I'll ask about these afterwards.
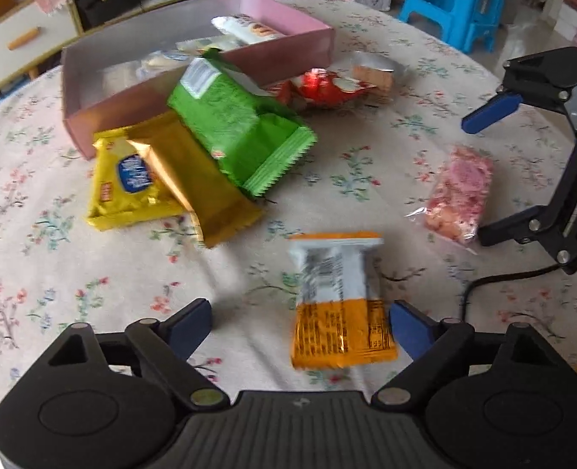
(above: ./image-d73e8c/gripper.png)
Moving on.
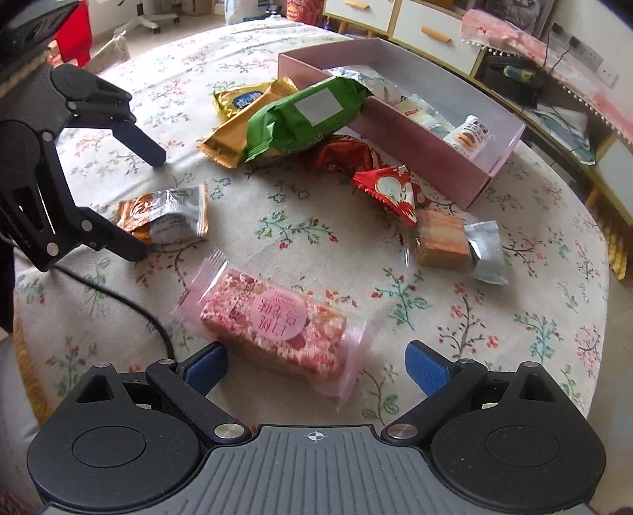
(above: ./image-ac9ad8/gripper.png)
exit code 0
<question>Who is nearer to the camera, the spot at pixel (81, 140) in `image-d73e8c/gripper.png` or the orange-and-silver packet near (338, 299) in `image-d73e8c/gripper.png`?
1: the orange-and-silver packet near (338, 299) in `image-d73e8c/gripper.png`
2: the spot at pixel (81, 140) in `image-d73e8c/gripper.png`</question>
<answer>1</answer>
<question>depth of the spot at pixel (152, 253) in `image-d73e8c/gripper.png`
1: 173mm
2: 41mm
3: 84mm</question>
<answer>1</answer>
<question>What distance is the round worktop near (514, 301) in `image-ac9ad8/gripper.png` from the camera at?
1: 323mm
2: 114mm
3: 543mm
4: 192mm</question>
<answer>4</answer>
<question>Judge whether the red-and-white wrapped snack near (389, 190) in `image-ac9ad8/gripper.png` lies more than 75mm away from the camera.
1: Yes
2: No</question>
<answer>1</answer>
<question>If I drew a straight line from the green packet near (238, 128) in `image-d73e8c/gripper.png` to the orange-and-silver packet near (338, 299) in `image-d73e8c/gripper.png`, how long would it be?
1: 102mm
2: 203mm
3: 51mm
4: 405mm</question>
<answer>1</answer>
